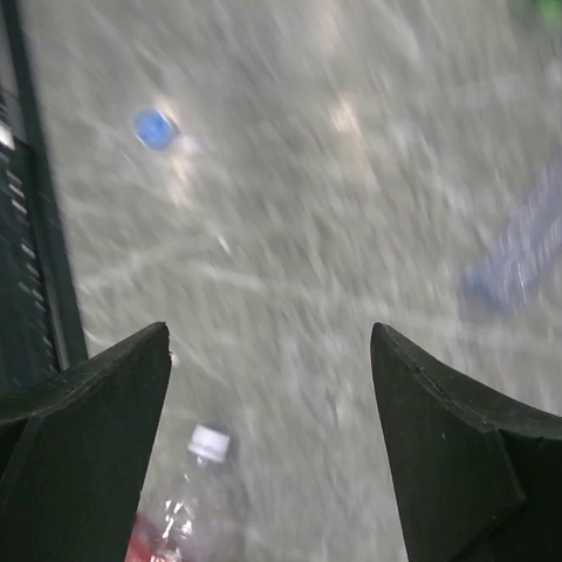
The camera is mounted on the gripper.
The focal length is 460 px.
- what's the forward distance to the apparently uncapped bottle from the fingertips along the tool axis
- About 5.8 centimetres, forward only.
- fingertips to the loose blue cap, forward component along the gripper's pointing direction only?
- Around 25.1 centimetres forward.
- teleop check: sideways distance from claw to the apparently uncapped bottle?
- About 6.2 centimetres to the left, I think.
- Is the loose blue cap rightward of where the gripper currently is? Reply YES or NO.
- NO.
